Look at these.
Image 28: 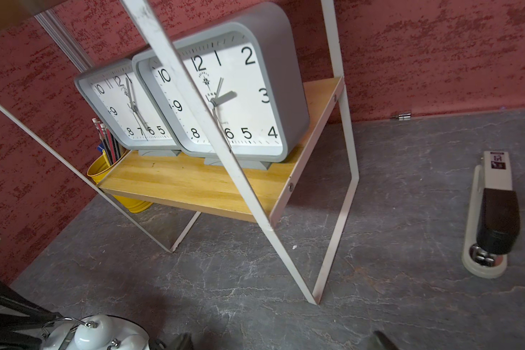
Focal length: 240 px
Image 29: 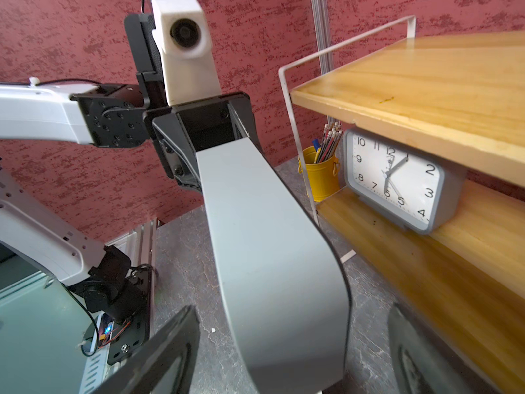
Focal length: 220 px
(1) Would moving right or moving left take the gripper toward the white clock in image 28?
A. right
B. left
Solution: B
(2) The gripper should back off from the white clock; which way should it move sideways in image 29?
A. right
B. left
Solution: B
